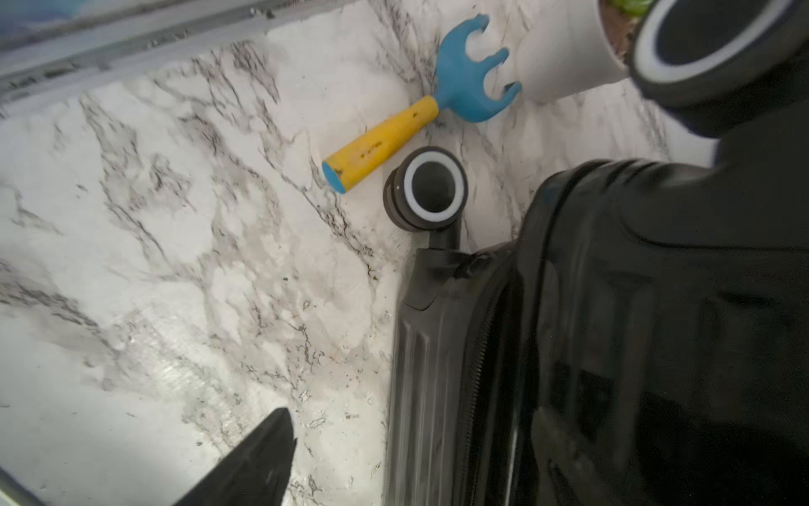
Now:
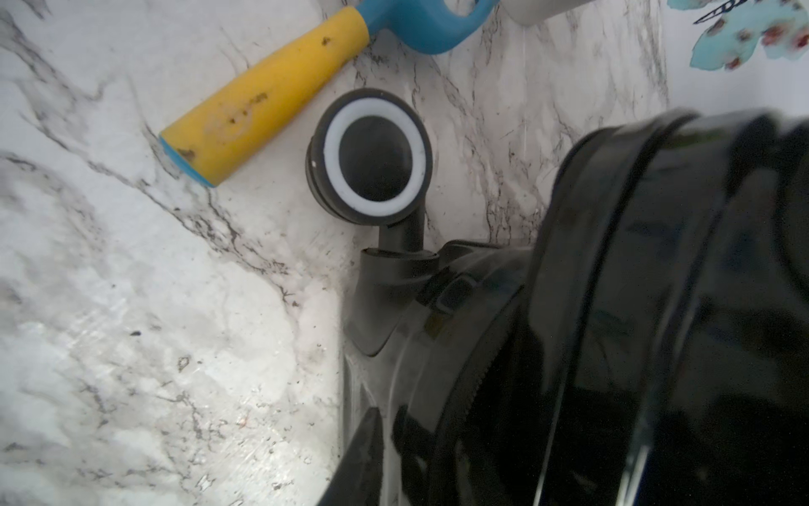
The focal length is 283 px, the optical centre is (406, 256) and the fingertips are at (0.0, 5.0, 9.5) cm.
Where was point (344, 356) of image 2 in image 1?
[402, 322]
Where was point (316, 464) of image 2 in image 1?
[375, 406]
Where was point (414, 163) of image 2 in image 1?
[456, 191]
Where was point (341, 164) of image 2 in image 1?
[413, 188]
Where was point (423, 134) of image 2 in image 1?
[463, 173]
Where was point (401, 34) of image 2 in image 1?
[456, 111]
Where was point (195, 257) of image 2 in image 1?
[323, 237]
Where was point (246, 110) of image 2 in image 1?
[370, 150]
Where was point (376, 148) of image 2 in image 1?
[433, 180]
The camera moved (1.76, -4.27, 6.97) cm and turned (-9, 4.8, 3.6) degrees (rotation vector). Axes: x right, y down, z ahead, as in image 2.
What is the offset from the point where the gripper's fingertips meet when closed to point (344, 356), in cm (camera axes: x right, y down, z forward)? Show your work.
Match in image 1: (402, 322)
Lens distortion: small
Without the rotation = (402, 322) rotated by (9, -4.8, -3.6) degrees = (381, 277)
Parallax in y = 277 - 356 = -79 px
Pixels from centre = 277 - 256 = 21 px
Depth = (focal length * move down - pixels from centre * move ahead) / parallax = (283 * (-4.27) - 21 * 6.97) / (-79) = (-1208.41 - 146.37) / (-79) = -1354.78 / (-79) = 17.1 cm
Right of the camera: about -3.8 cm
Down from the camera: about 5.7 cm
From the fingertips = (right, down, depth) - fingertips = (-3.8, 5.7, 17.1) - (0.0, 5.0, 9.5) = (-3.8, 0.7, 7.6) cm
Would the fingertips close on that exact spot? no
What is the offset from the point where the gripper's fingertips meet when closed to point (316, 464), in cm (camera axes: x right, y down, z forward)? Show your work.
Match in image 1: (375, 406)
Lens distortion: small
Without the rotation = (375, 406) rotated by (9, -4.8, -3.6) degrees = (361, 357)
Parallax in y = 357 - 464 = -107 px
Pixels from centre = 357 - 256 = 101 px
Depth = (focal length * move down - pixels from centre * move ahead) / parallax = (283 * (-4.27) - 101 * 6.97) / (-107) = (-1208.41 - 703.97) / (-107) = -1912.38 / (-107) = 17.9 cm
Right of the camera: about -5.7 cm
Down from the camera: about 12.3 cm
From the fingertips = (right, down, depth) - fingertips = (-5.7, 12.3, 17.9) - (0.0, 5.0, 9.5) = (-5.7, 7.3, 8.4) cm
Would the fingertips close on that exact spot? no
